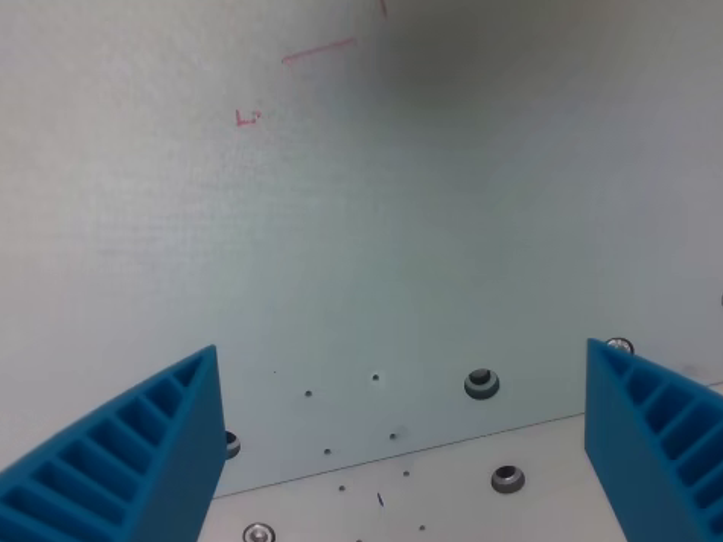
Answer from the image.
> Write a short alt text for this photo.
Open blue gripper above a pale, marked surface
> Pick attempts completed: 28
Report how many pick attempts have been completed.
28 pick attempts
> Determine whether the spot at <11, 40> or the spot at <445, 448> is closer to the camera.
The spot at <11, 40>
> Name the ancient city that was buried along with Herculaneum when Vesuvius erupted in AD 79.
Pompeii was buried along with Herculaneum by the eruption.
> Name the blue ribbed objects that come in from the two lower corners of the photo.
gripper fingers
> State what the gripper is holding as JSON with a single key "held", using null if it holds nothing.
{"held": null}
